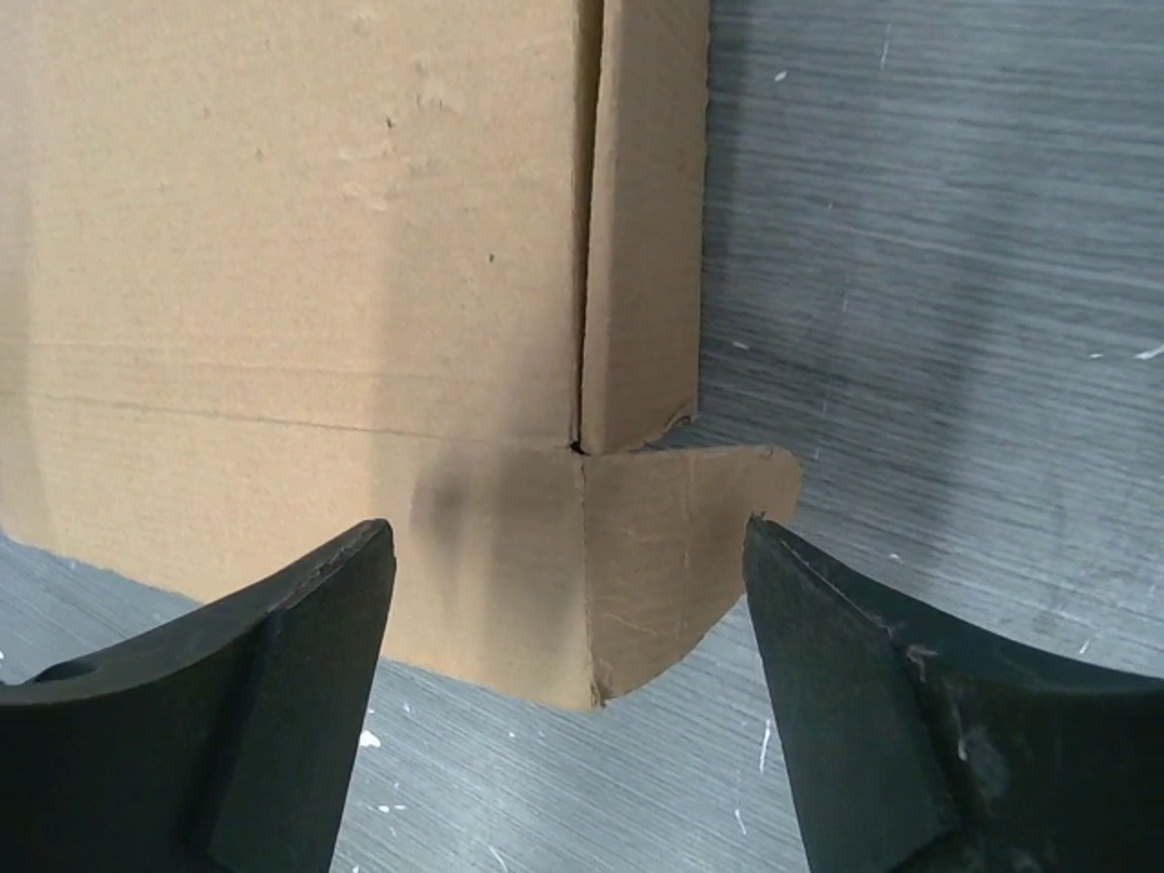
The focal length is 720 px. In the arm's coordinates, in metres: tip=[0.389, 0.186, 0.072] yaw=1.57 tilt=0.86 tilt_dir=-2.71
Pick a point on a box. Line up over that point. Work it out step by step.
Box: at (346, 262)
Going straight down, the gripper lands at: (561, 530)
Offset right in the image ≈ -0.048 m
Offset up in the image ≈ 0.056 m
Image right, in the arm's axes = (cos(yaw), sin(yaw)) = (cos(1.57), sin(1.57)) = (0.001, 1.000)
Image up, in the arm's axes = (-sin(yaw), cos(yaw)) = (-1.000, 0.001)
Move = offset right × image right + offset up × image up = -0.048 × (0.001, 1.000) + 0.056 × (-1.000, 0.001) = (-0.056, -0.048) m
New position = tip + move = (0.389, 0.186) + (-0.056, -0.048) = (0.333, 0.138) m
Distance to move = √((-0.056)² + (-0.048)²) = 0.074 m
Lined up before the move (within 0.02 m)? 0.074 ≥ 0.02, so no
